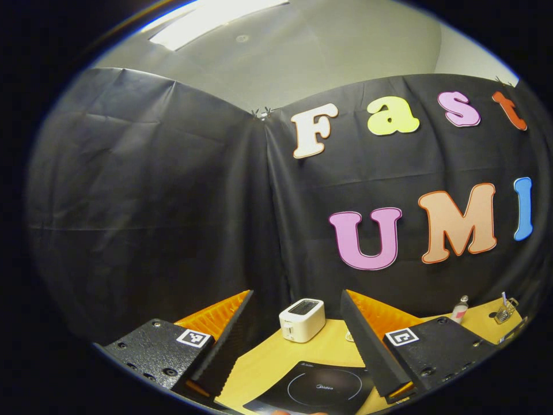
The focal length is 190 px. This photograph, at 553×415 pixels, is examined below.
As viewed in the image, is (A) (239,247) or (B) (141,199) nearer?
(B) (141,199)

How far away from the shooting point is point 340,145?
69.1 centimetres

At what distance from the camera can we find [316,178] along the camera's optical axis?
76.2cm

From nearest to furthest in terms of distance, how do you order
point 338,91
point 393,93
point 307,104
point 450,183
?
point 450,183
point 393,93
point 338,91
point 307,104

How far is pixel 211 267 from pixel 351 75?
1341 mm

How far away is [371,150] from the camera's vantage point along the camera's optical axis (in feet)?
1.996

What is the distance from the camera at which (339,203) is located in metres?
0.698

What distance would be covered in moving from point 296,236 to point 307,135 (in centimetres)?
53.9

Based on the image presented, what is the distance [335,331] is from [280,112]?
1.263 m

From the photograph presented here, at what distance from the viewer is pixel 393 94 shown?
0.526m

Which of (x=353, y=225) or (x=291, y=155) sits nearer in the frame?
(x=353, y=225)

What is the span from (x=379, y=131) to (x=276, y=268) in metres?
0.836

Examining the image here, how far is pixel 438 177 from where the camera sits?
0.457 m

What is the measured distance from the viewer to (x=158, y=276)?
48.6cm

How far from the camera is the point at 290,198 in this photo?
2.806 ft

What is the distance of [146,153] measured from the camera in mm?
516

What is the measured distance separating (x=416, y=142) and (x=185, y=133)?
90.6cm

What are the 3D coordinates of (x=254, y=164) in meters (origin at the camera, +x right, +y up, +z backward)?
(-0.114, 0.242, -0.893)

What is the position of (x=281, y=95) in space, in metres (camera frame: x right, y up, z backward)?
(0.007, 0.847, -1.021)

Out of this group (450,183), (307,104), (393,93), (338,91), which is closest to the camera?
(450,183)

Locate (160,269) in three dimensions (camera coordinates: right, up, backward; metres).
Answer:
(-0.396, -0.228, -0.498)

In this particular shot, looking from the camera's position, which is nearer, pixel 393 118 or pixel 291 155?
pixel 393 118

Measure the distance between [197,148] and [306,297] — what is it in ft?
2.995
